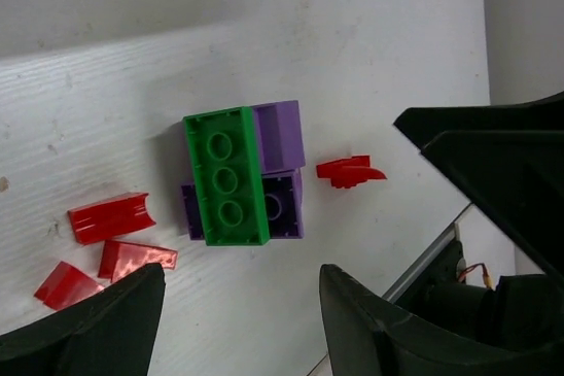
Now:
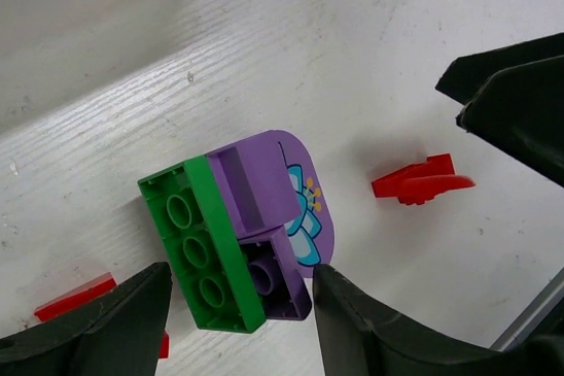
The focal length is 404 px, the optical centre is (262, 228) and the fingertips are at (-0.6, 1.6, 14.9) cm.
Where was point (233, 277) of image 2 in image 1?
[257, 201]
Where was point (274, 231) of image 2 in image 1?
[292, 171]
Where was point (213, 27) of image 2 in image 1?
[232, 14]
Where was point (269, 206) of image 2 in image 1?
[289, 154]
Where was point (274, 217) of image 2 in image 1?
[291, 162]
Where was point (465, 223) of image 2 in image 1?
[367, 213]
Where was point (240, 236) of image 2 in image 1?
[263, 172]
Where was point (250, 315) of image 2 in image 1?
[264, 232]
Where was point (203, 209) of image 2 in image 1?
[248, 146]
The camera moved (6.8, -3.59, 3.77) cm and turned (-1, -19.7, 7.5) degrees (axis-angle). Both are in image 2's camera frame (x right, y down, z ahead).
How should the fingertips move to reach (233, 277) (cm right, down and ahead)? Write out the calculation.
Match in image 1: (257, 201)
Lens distortion: small
Without the rotation = (257, 201) rotated by (1, 19.7, -7.5) degrees = (396, 184)
Shift in x = 396 - 233 = 163 px
Pixels from centre = 396 - 262 = 134 px
Depth = (focal length × move right - pixels from centre × move ahead) / shift = (404 × 6.8 - 134 × 3.77) / 163 = (2747.2 - 505.18) / 163 = 2242.02 / 163 = 13.8 cm
Right of the camera = (x - centre x) × depth / focal length = (233 - 262) × 13.8 / 404 = -1.0 cm
Down from the camera = (y - centre y) × depth / focal length = (277 - 228) × 13.8 / 404 = 1.7 cm
Offset = (right, down, depth) - fingertips = (-1.0, 1.7, 13.8) - (-0.6, 1.6, 14.9) = (-0.4, 0.1, -1.1) cm
If I closed now, would that point be between the fingertips? yes
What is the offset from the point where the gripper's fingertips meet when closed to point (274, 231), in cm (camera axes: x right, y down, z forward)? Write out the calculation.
Match in image 1: (292, 171)
Lens distortion: small
Without the rotation = (292, 171) rotated by (1, 19.7, -7.5) degrees = (432, 145)
Shift in x = 432 - 274 = 158 px
Pixels from centre = 432 - 262 = 170 px
Depth = (focal length × move right - pixels from centre × move ahead) / shift = (404 × 6.8 - 170 × 3.77) / 158 = (2747.2 - 640.9) / 158 = 2106.3 / 158 = 13.3 cm
Right of the camera = (x - centre x) × depth / focal length = (274 - 262) × 13.3 / 404 = 0.4 cm
Down from the camera = (y - centre y) × depth / focal length = (231 - 228) × 13.3 / 404 = 0.1 cm
Offset = (right, down, depth) - fingertips = (0.4, 0.1, 13.3) - (-0.6, 1.6, 14.9) = (1.0, -1.5, -1.6) cm
If I closed now, would that point be between the fingertips? no
